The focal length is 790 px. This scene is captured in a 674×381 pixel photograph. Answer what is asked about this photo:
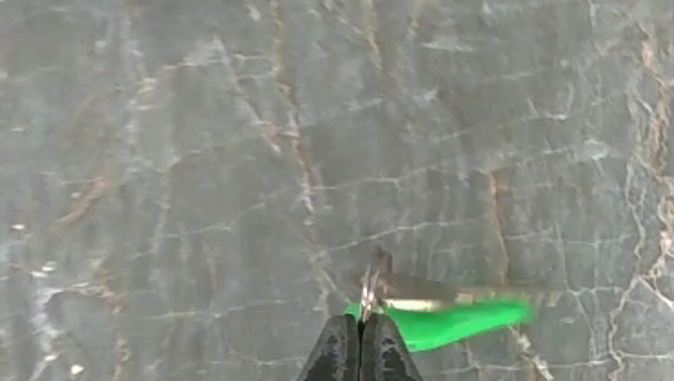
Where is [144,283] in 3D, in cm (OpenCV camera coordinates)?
(-5.4, 2.7, 22.3)

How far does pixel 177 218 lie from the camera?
21.9 centimetres

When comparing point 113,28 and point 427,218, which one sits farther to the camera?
point 113,28

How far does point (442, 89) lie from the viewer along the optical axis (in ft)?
0.632

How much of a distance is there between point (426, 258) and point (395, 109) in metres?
0.038

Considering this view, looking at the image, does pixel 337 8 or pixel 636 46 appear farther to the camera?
pixel 337 8

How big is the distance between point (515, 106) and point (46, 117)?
136 mm

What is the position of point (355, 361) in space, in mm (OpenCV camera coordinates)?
(3, 26, 118)

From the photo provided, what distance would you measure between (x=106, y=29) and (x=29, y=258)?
0.071m

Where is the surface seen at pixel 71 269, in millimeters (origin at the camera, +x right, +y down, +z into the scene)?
(-77, 23, 232)

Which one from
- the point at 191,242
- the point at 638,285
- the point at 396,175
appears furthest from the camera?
the point at 191,242

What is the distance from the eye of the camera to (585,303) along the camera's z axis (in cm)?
18.0

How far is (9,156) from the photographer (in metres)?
0.239

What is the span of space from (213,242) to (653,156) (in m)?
0.114

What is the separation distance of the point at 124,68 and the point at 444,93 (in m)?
0.092

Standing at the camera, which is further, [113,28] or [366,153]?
[113,28]

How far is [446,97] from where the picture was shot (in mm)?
192

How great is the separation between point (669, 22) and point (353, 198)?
0.085m

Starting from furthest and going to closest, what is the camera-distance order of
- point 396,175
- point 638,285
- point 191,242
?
1. point 191,242
2. point 396,175
3. point 638,285

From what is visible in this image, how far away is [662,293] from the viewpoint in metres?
0.174

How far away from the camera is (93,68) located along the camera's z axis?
0.228 m

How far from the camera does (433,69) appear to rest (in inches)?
7.61

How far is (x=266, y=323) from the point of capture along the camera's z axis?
20.9cm
